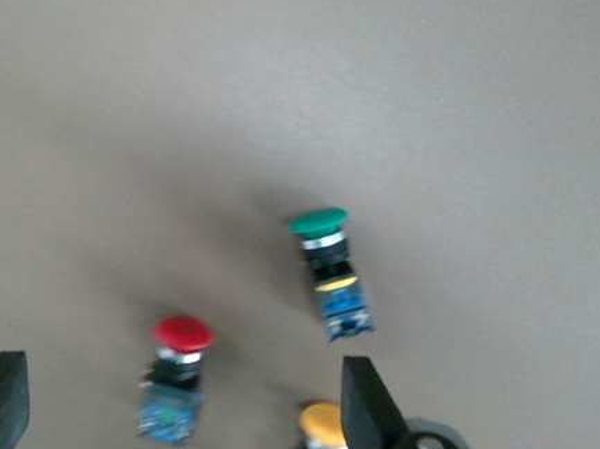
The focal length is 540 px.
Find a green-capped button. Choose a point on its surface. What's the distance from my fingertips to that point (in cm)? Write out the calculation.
Where the fingertips would meet: pixel (189, 369), depth ≈ 16.4 cm
Green-capped button: pixel (322, 223), depth ≈ 33.0 cm
Ahead = object depth - fingertip depth = 33.0 - 16.4 = 16.6 cm
Right of the fingertips ≈ 7.0 cm
Down from the fingertips ≈ -2.9 cm
Straight-line distance = sqrt(ahead^2 + right^2 + down^2) = sqrt(16.6^2 + 7.0^2 + (-2.9)^2) = 18.2 cm
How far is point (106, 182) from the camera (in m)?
0.377
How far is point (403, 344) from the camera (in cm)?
36.1
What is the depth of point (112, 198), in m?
0.377
